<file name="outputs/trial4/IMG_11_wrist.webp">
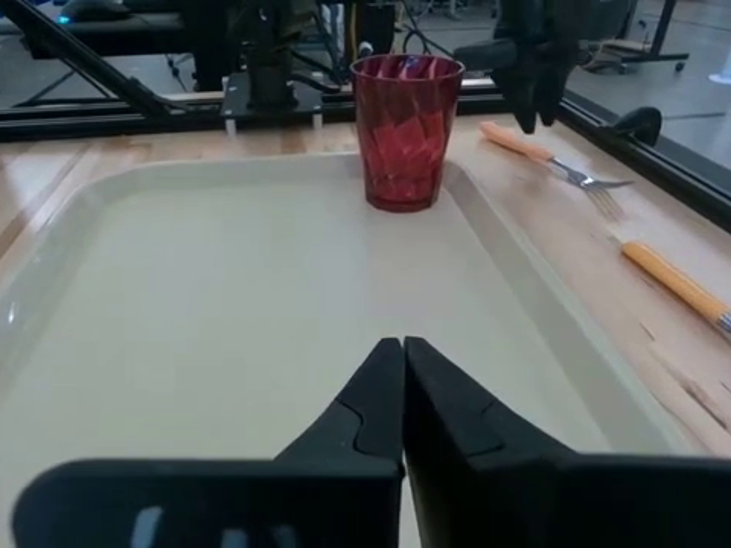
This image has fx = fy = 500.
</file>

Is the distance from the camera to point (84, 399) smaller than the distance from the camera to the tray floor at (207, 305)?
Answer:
yes
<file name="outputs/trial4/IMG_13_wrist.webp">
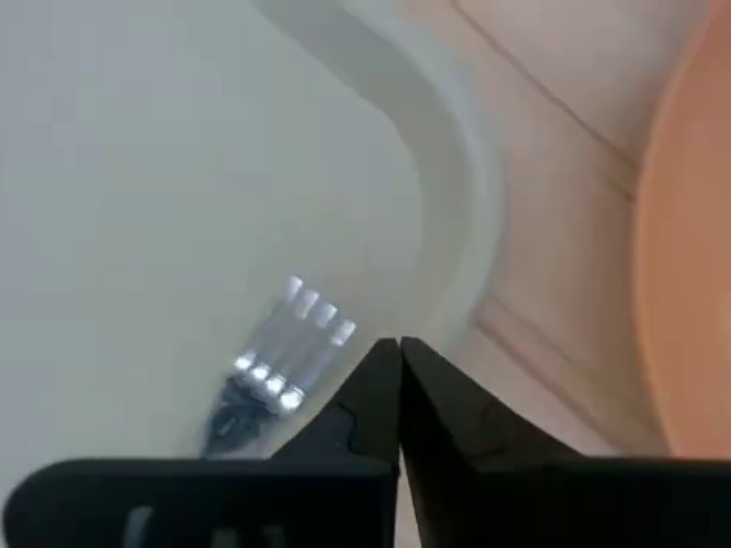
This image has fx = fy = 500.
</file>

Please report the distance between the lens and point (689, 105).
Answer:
approximately 156 mm
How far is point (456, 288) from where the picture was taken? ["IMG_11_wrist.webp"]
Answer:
approximately 355 mm
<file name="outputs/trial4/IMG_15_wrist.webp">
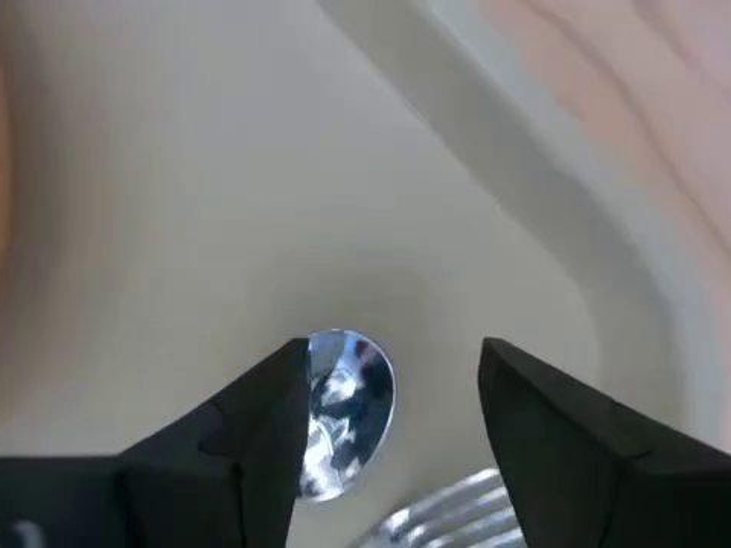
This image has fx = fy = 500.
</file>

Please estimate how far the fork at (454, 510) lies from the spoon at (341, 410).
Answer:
approximately 45 mm
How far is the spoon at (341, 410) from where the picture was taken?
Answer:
approximately 137 mm
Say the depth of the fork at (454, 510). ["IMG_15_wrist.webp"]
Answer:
approximately 144 mm
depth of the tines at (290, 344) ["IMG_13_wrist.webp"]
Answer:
approximately 162 mm
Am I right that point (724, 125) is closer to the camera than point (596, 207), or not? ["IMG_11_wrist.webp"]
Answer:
no
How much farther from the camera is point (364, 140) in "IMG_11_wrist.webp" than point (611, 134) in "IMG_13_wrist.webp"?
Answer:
263 mm
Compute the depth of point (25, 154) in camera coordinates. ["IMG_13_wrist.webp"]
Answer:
approximately 171 mm
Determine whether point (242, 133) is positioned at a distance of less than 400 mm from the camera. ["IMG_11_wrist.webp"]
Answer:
no
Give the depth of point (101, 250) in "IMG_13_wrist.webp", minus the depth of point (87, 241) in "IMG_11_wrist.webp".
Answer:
-228 mm
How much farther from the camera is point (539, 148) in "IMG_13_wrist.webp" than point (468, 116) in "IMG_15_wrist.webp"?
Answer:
24 mm
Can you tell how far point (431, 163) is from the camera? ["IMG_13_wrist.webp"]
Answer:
approximately 158 mm
